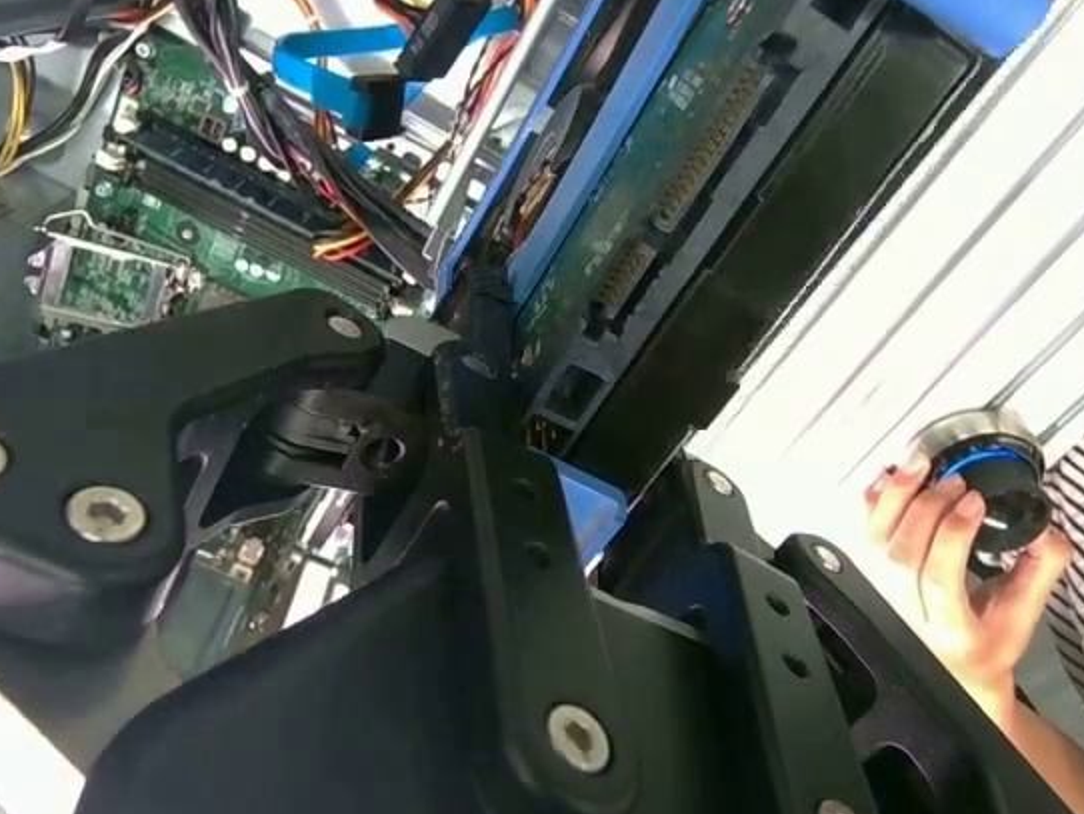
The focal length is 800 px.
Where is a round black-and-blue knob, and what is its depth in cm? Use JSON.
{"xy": [985, 489], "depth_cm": 40.6}
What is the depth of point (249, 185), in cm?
35.8
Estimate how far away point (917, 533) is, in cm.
41.8
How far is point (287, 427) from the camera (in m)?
0.101
